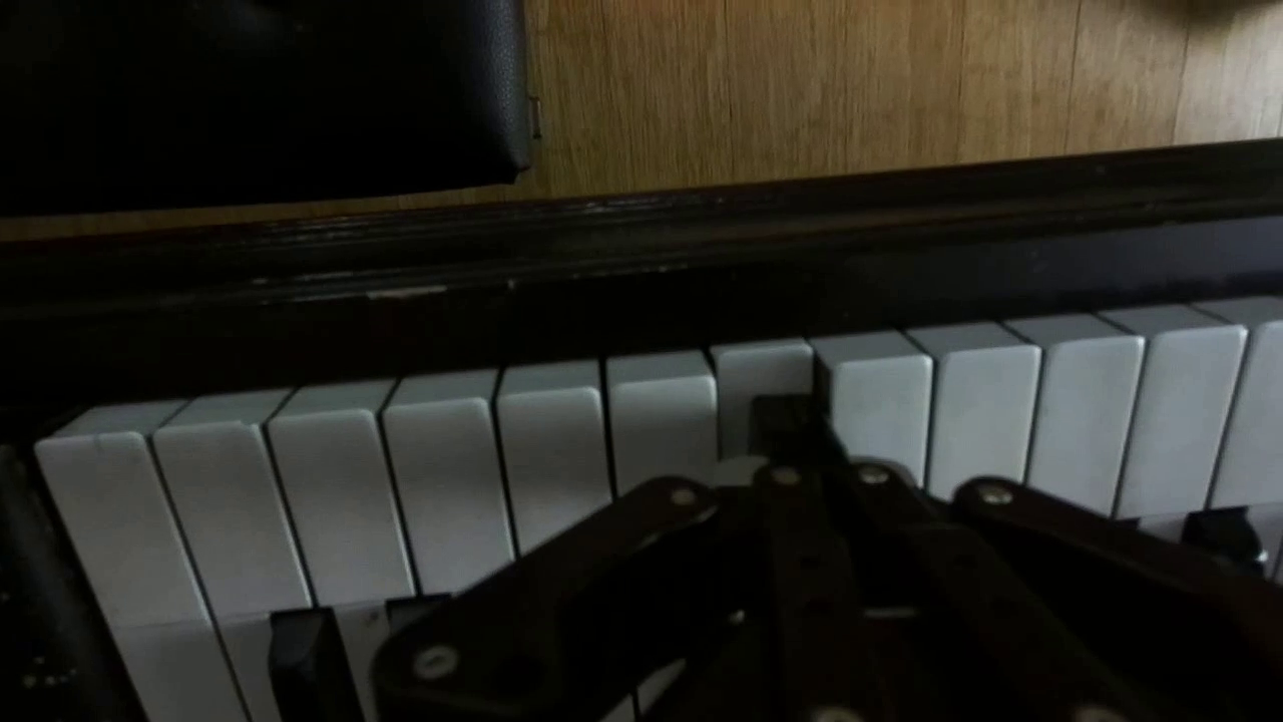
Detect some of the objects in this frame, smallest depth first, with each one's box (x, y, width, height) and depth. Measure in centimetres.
1. black piano: [0, 140, 1283, 582], 15.1 cm
2. black leather bench: [0, 0, 530, 215], 38.0 cm

